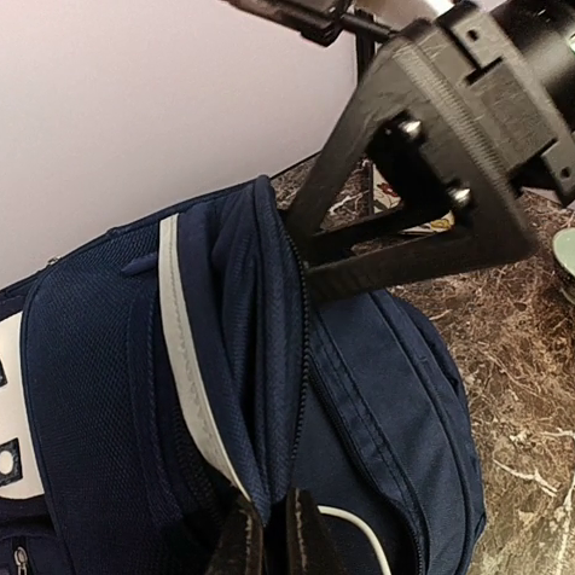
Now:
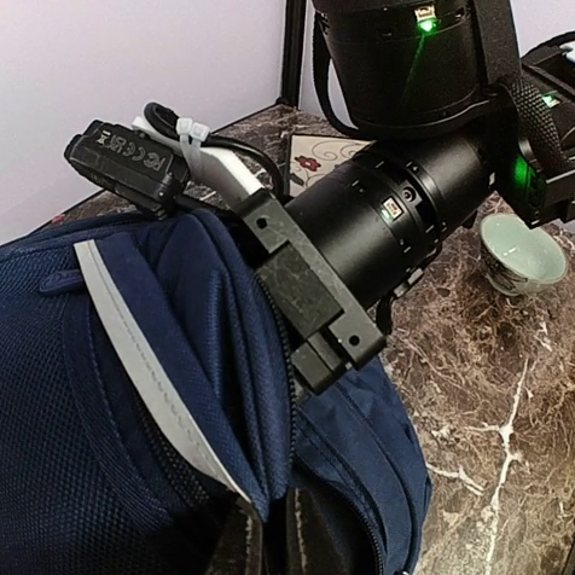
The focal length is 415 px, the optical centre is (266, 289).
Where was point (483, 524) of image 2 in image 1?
[556, 524]
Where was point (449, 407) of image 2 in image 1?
[526, 414]
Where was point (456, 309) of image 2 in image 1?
[532, 322]
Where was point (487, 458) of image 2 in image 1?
[561, 461]
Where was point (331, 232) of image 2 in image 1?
moved
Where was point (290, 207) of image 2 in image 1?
moved
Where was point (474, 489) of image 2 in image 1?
[548, 491]
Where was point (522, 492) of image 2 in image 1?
out of view
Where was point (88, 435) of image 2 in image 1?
moved
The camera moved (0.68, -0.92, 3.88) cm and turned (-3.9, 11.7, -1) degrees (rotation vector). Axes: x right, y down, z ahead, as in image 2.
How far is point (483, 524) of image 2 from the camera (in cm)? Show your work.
Same point in image 1: (556, 524)
Lens distortion: too large to triangulate
Estimated depth ≈ 27.1 cm
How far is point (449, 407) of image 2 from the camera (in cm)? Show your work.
Same point in image 1: (526, 414)
Lens distortion: too large to triangulate
Estimated depth ≈ 34.9 cm
